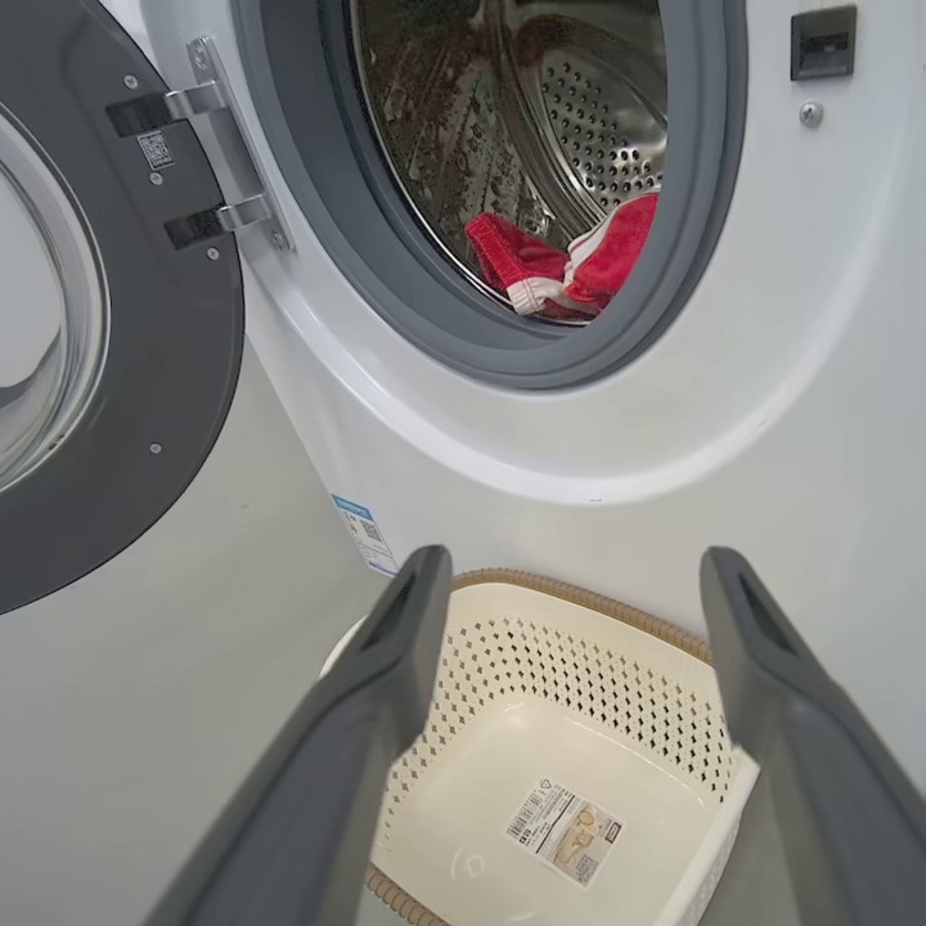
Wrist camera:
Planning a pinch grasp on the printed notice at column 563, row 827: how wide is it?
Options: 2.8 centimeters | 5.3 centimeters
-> 5.3 centimeters
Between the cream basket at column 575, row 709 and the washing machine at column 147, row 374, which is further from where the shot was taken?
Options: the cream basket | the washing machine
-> the cream basket
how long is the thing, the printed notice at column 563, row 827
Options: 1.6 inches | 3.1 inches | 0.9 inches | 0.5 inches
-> 3.1 inches
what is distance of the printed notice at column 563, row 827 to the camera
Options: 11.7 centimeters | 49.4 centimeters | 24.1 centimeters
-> 49.4 centimeters
